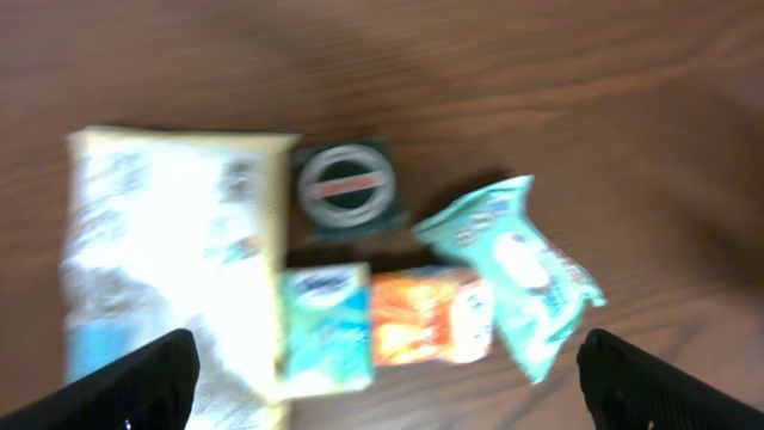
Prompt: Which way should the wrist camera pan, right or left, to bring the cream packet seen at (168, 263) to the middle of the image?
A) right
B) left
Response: B)

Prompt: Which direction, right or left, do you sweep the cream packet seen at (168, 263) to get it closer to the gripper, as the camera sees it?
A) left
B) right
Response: B)

